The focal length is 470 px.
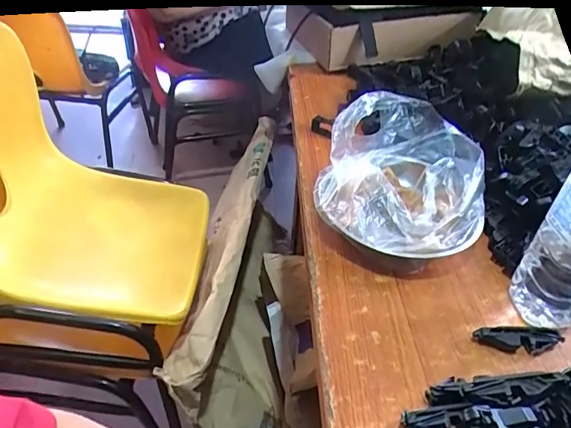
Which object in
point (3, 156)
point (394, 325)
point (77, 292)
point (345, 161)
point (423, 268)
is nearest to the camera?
point (394, 325)

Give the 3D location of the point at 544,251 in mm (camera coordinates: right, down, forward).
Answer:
(246, 36, 444)

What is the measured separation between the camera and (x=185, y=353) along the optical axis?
664 millimetres

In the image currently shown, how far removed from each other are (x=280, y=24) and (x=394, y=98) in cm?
54.1

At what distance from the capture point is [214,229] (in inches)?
39.68

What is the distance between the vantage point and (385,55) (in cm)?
82.0

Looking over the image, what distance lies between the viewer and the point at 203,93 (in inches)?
54.25

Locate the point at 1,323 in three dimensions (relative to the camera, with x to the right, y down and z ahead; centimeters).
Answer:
(-37.8, 14.6, 62.2)

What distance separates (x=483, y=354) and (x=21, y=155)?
2.569 feet

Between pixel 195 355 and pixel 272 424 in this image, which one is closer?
pixel 195 355

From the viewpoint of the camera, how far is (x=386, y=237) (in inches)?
19.22

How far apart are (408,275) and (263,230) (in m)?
0.77

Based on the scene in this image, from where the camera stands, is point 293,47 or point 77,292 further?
point 293,47

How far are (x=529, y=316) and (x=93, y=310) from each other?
53.0 cm

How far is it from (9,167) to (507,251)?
2.642ft

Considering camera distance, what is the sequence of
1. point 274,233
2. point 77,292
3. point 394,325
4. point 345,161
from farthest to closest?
point 274,233
point 77,292
point 345,161
point 394,325

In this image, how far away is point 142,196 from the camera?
0.85 meters

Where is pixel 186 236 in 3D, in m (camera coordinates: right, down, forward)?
(-0.171, 0.038, 0.810)

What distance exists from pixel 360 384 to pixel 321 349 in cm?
4.5

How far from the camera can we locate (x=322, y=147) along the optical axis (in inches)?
26.23

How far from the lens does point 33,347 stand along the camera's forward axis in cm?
66.5

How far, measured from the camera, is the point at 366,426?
37.2cm

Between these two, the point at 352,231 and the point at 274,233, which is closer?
the point at 352,231
